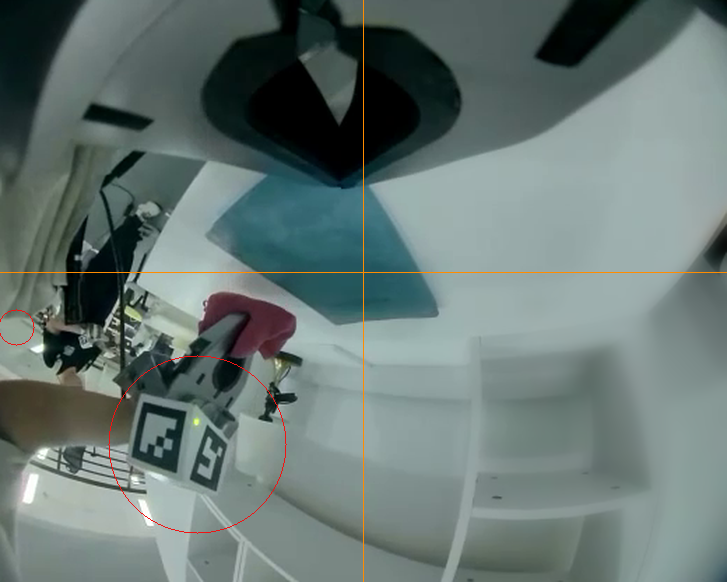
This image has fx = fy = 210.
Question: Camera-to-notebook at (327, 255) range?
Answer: 17.9 centimetres

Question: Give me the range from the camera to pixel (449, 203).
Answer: 12.6 centimetres

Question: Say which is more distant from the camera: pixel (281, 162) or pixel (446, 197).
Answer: Pixel (446, 197)

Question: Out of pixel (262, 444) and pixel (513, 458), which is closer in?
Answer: Pixel (513, 458)

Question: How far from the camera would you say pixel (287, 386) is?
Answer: 73.4 centimetres

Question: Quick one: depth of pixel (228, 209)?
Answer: 14.7 centimetres

